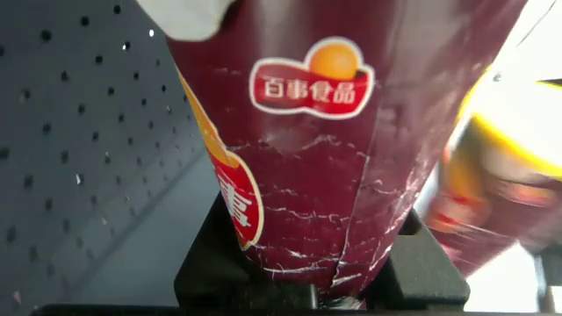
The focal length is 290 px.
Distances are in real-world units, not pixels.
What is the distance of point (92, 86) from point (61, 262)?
14.5cm

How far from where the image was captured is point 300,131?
1.74 inches

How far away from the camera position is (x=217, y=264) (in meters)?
0.074

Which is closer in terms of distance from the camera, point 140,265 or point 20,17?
point 20,17

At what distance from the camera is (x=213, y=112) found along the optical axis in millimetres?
45

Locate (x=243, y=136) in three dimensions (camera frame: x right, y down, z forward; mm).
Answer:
(-6, -4, 46)

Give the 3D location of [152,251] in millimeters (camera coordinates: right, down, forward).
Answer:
(-121, 83, 276)

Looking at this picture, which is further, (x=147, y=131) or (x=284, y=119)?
(x=147, y=131)

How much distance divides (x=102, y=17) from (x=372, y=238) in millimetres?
232

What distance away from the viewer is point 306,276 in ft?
0.224

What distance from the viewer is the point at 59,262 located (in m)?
0.233

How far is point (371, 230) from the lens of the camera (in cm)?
5.9

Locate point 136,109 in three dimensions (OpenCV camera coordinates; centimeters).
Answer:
(-12.9, -4.9, 26.2)

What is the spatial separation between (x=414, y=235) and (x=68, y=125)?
0.227 metres

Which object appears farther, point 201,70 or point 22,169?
point 22,169

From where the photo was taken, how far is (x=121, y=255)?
0.269 metres

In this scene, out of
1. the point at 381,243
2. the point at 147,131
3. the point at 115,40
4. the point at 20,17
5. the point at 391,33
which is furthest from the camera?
the point at 147,131

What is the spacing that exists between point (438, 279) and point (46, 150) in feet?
0.766

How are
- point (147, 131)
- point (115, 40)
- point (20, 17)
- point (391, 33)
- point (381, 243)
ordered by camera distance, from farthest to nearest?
point (147, 131) > point (115, 40) > point (20, 17) > point (381, 243) > point (391, 33)

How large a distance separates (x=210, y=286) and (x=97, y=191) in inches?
8.88

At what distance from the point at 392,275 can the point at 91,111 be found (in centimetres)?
23.4

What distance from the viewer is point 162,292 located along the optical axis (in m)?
0.252

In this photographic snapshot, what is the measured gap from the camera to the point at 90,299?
24.0 centimetres
